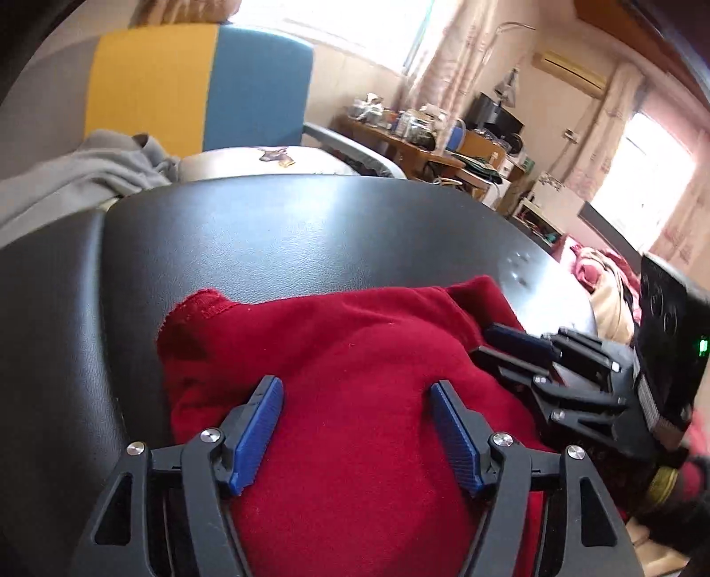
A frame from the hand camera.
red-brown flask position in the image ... not found
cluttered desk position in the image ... x=426, y=138
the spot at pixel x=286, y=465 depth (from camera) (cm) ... 8.7
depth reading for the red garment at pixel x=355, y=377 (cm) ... 12.1
